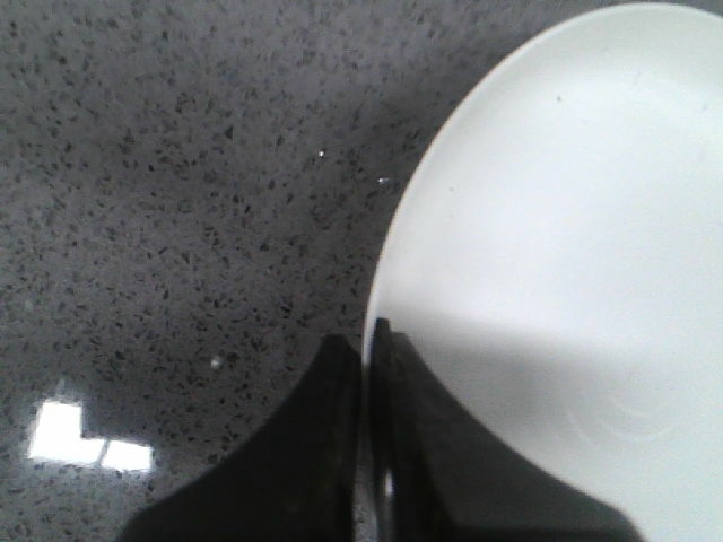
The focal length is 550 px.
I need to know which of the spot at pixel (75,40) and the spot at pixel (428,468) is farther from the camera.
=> The spot at pixel (75,40)
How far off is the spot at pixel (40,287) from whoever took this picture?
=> 158 mm
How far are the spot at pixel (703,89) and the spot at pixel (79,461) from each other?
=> 208 mm
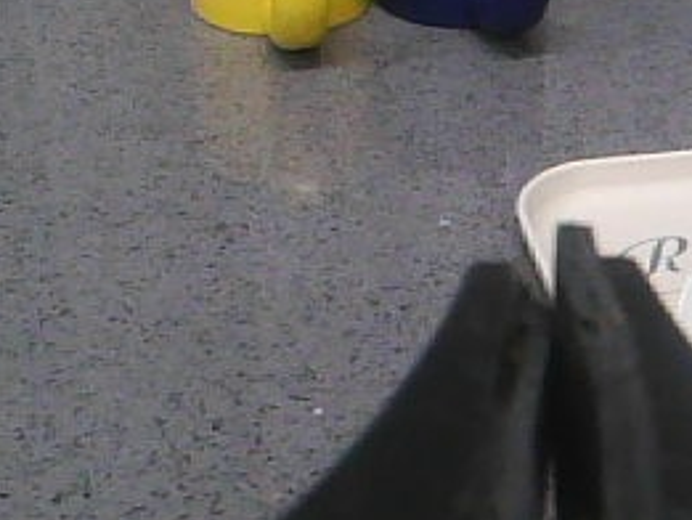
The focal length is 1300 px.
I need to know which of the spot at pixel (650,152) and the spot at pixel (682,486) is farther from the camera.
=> The spot at pixel (650,152)
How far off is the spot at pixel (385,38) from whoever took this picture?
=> 596 mm
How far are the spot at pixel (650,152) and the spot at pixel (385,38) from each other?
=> 152 mm
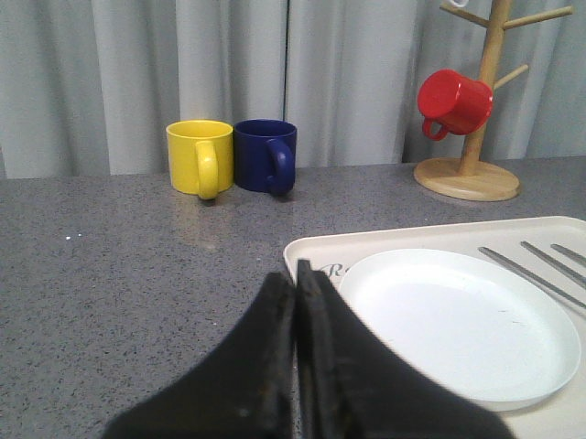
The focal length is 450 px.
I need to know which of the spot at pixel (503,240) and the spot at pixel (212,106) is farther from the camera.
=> The spot at pixel (212,106)
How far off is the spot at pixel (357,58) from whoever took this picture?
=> 662 mm
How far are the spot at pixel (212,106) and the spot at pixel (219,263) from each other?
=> 286 mm
